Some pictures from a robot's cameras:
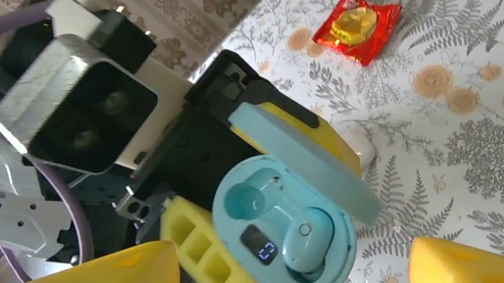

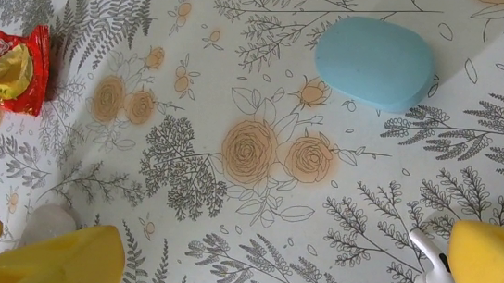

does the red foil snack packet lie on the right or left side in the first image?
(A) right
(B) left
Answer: (A)
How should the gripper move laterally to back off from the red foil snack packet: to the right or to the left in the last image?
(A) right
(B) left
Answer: (A)
